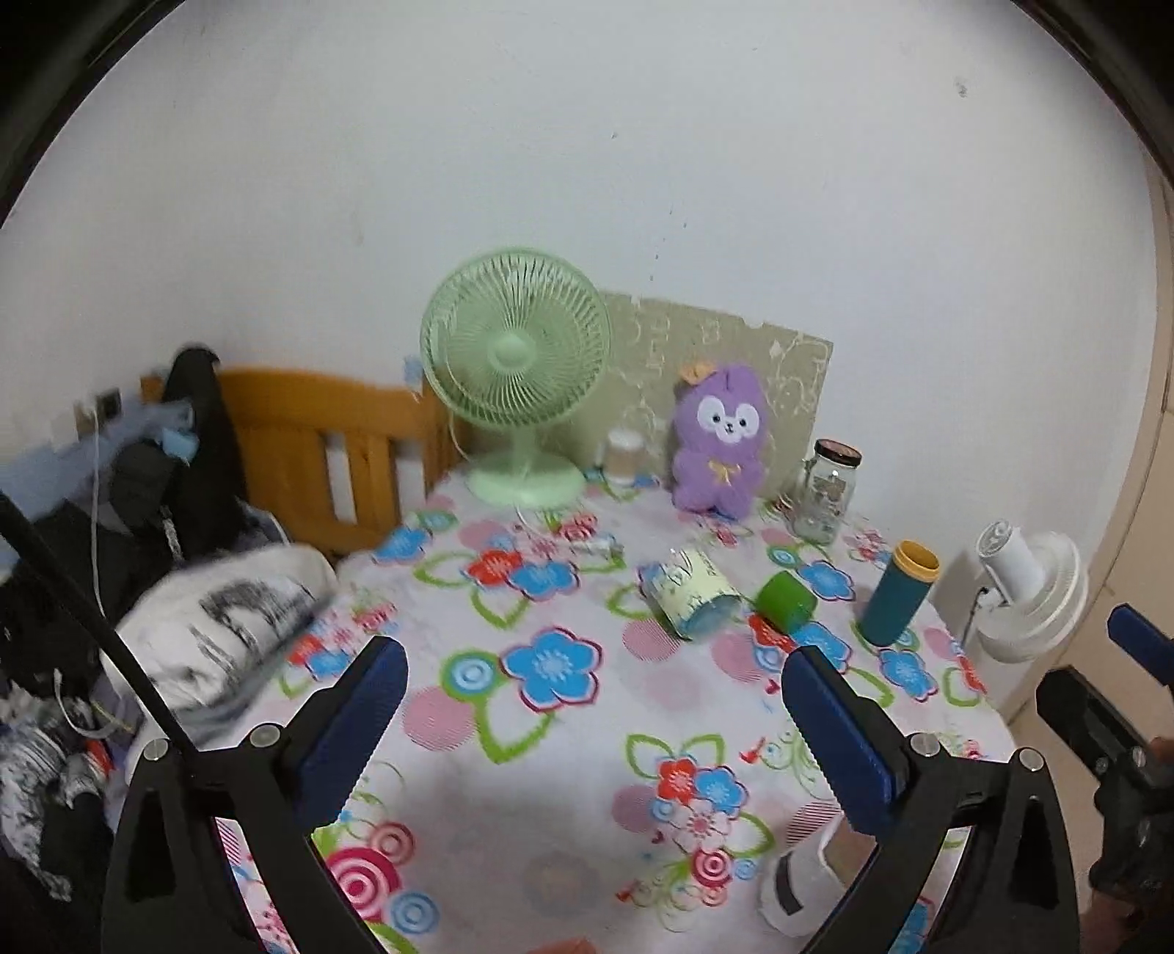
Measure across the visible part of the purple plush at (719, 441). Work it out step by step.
Physical size ≈ 12.4 cm
Edges: (678, 440), (763, 443)
Apparent size = sqrt((763 - 678)^2 + (443 - 440)^2) = 85 px
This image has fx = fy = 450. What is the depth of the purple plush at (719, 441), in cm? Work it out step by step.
Distance from the camera = focal length * physical size / apparent size = 450 * 12.4 / 85 = 65.6 cm
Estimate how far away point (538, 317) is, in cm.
44.8
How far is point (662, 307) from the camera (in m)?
0.62
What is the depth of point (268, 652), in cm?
42.4
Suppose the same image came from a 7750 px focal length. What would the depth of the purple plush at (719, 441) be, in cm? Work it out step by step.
Distance from the camera = focal length * physical size / apparent size = 7750 * 12.4 / 85 = 1130.6 cm
